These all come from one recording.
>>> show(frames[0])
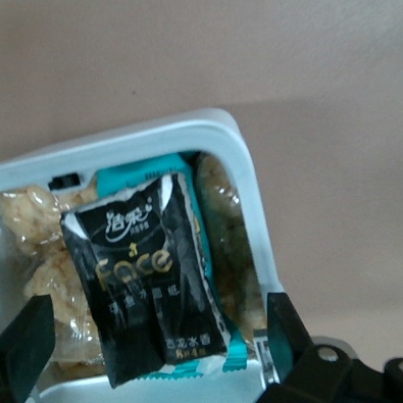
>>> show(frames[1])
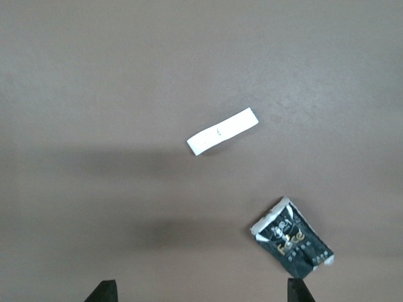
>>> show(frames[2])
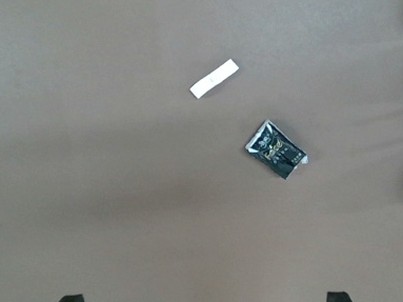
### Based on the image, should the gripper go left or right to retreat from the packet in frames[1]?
left

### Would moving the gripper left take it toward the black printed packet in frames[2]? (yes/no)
No

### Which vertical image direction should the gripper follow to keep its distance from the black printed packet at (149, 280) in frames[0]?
down

